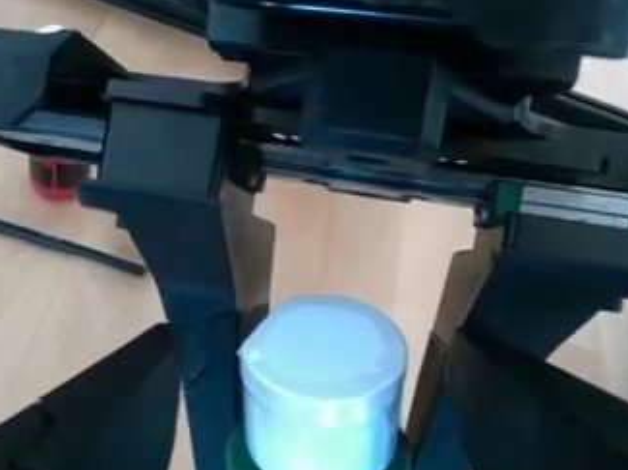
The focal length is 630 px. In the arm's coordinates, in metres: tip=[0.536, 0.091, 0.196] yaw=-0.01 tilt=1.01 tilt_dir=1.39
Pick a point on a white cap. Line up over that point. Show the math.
White cap: at (325, 352)
Spot straight below the gripper: (324, 352)
Error right in the image ≈ -0.003 m
Error up in the image ≈ -0.004 m
Image right, in the arm's axes = (cos(yaw), sin(yaw)) = (cos(-0.01), sin(-0.01)) = (1.000, -0.010)
Image up, in the arm's axes = (-sin(yaw), cos(yaw)) = (0.010, 1.000)
Move = error right × image right + error up × image up = -0.003 × (1.000, -0.010) + (-0.004) × (0.010, 1.000) = (-0.003, -0.004) m
Goal = tip + move = (0.536, 0.091) + (-0.003, -0.004) = (0.533, 0.087) m
Distance to move = √((-0.003)² + (-0.004)²) = 0.005 m
Lined up before moving (within 0.02 m)? 0.005 < 0.02, so yes
